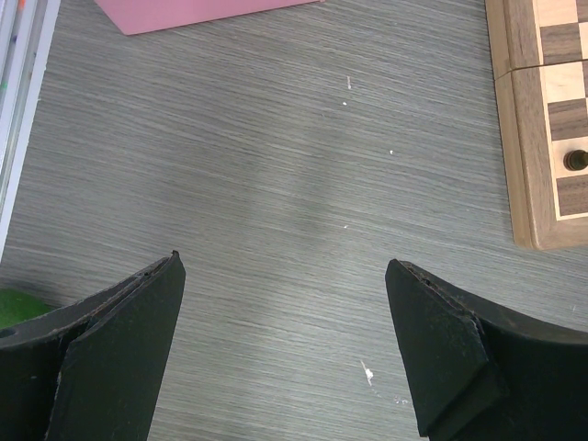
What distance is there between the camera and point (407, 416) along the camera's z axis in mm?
305

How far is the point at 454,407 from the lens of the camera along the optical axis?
91 millimetres

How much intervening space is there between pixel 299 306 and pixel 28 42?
0.318 metres

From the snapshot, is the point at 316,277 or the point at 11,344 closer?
the point at 11,344

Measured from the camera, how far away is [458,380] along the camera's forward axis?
89 mm

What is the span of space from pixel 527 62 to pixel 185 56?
271 mm

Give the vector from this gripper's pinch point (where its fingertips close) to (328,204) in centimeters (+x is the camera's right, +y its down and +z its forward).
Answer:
(3.1, -3.3, 14.9)

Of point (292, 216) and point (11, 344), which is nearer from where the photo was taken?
point (11, 344)

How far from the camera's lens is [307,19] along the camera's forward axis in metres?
0.295

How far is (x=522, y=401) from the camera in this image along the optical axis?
6.6 centimetres

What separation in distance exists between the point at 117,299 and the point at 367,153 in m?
0.243

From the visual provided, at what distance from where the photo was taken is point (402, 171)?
0.300m

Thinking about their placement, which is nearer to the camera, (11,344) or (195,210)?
(11,344)

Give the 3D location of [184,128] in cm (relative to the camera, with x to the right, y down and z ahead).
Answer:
(-9.0, -7.7, 29.3)

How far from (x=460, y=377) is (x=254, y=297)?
0.225 metres

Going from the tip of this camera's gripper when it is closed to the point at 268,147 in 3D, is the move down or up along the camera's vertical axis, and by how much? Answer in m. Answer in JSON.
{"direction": "up", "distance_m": 0.080}

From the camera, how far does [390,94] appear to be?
298mm

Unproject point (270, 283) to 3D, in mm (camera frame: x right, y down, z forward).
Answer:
(-20, 50, 299)

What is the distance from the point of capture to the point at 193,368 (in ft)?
0.979

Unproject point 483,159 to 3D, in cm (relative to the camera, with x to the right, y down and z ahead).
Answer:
(15.9, -5.3, 30.2)

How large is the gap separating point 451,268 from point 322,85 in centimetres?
18.7

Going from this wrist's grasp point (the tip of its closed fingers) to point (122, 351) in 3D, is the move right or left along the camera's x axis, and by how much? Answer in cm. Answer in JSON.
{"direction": "left", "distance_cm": 4.1}

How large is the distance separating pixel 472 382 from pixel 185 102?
11.08 inches

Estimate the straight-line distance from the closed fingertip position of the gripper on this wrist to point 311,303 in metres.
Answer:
0.160

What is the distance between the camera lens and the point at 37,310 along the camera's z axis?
262mm
